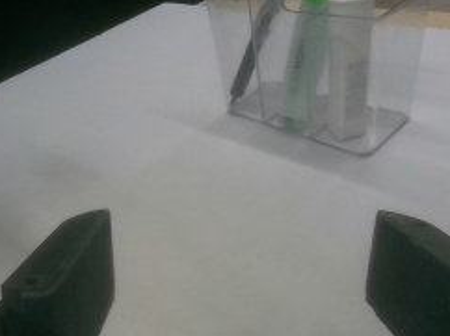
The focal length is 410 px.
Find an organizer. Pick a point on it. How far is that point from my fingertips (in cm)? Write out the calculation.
Where the fingertips would meet: pixel (235, 231), depth ~ 11.2 cm
Organizer: pixel (318, 43), depth ~ 22.8 cm
Ahead = object depth - fingertip depth = 22.8 - 11.2 = 11.6 cm
Right of the fingertips ~ 5.6 cm
Down from the fingertips ~ -10.0 cm
Straight-line distance = sqrt(ahead**2 + right**2 + down**2) = sqrt(11.6**2 + 5.6**2 + (-10.0)**2) = 16.3 cm
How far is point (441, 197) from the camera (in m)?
0.221
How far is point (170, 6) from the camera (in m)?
0.588
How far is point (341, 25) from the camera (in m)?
0.211
